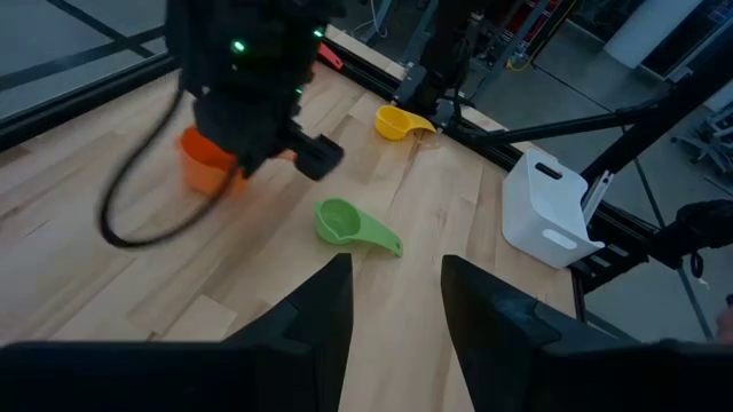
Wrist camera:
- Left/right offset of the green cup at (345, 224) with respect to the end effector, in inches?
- 1.6 in to the left
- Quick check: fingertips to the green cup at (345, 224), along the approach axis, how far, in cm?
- Approximately 34.2 cm
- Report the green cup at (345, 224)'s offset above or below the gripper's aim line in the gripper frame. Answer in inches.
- 4.9 in down
